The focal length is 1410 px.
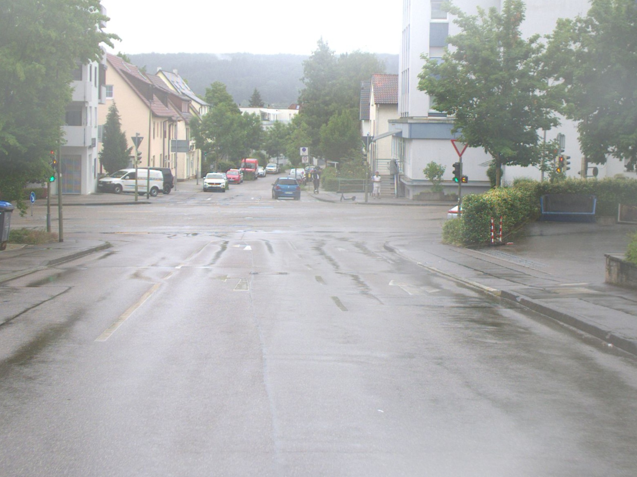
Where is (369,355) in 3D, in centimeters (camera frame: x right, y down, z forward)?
(51, 117, 1412)

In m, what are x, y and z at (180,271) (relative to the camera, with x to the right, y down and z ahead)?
(-2.80, 0.66, 28.57)

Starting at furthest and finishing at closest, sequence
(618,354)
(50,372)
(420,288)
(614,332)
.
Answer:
(420,288), (614,332), (618,354), (50,372)

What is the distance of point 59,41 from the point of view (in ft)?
143

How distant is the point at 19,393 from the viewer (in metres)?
11.0

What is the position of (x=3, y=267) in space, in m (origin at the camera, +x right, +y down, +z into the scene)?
(-6.59, 0.61, 29.38)

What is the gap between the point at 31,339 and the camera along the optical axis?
1531 cm

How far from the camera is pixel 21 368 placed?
498 inches

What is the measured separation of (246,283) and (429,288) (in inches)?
128

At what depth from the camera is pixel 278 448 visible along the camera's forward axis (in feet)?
28.6

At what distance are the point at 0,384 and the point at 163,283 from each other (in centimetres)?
1319

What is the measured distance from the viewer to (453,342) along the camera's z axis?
604 inches

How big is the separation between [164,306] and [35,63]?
73.5ft

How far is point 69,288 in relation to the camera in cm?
2310

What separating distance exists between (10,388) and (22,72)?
3066cm

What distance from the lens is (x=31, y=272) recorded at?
28325 millimetres

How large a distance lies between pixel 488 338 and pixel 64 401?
6914 millimetres

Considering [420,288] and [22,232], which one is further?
[22,232]

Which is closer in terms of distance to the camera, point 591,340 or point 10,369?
point 10,369

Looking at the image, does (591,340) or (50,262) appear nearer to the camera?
(591,340)

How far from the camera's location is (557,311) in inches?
805

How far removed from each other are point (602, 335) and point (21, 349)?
7.00m

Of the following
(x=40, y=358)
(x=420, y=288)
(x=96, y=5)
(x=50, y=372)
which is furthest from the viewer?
(x=96, y=5)
